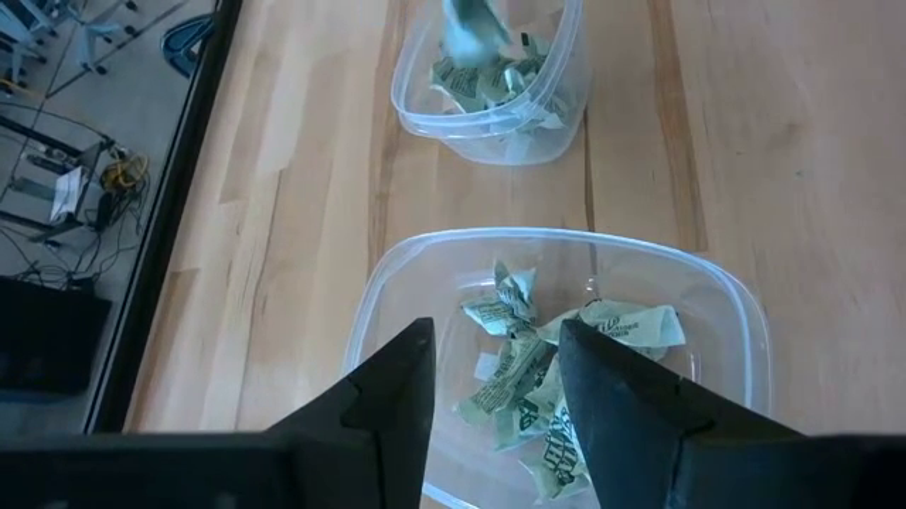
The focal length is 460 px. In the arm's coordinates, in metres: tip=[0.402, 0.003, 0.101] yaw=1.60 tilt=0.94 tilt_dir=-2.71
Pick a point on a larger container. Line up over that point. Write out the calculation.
Larger container: pixel (432, 273)
Going straight down, the gripper lands at: (594, 403)
Gap right in the image ≈ -0.074 m
Gap up in the image ≈ 0.072 m
Image right, in the arm's axes = (cos(yaw), sin(yaw)) = (cos(1.60), sin(1.60)) = (-0.029, 1.000)
Image up, in the arm's axes = (-sin(yaw), cos(yaw)) = (-1.000, -0.029)
Move = gap right × image right + gap up × image up = -0.074 × (-0.029, 1.000) + 0.072 × (-1.000, -0.029) = (-0.070, -0.076) m
Target = tip + move = (0.402, 0.003) + (-0.070, -0.076) = (0.332, -0.073) m
Distance to move = √((-0.070)² + (-0.076)²) = 0.103 m
Lined up before moving (within 0.02 m)? 0.103 ≥ 0.02, so no
